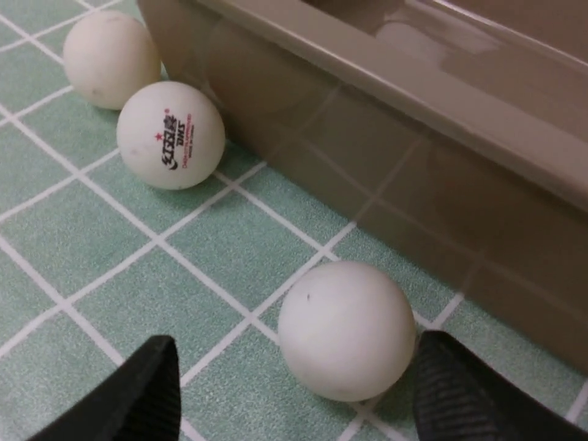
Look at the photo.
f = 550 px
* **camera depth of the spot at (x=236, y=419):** 0.16 m
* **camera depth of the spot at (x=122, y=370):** 0.10 m
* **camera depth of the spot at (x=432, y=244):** 0.18 m
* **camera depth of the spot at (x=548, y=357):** 0.19 m
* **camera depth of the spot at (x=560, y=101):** 0.28 m
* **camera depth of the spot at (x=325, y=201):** 0.22 m
